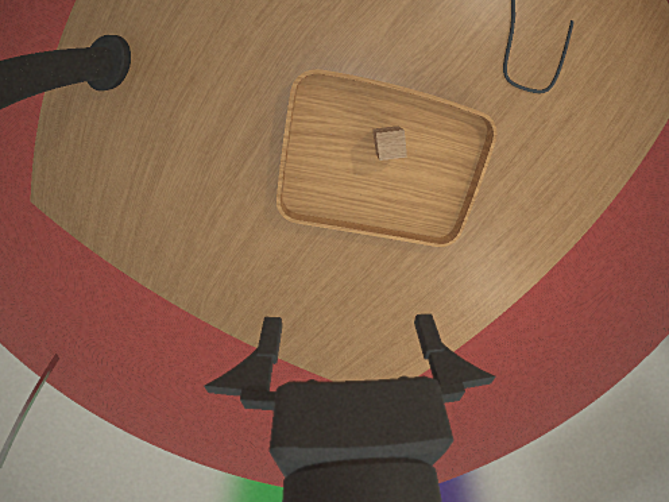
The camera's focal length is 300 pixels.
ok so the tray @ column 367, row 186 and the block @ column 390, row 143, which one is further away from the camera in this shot tray
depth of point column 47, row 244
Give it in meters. 1.189
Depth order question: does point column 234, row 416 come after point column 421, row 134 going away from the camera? Yes
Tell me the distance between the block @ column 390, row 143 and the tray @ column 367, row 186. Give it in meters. 0.083
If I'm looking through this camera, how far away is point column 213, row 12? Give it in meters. 0.278
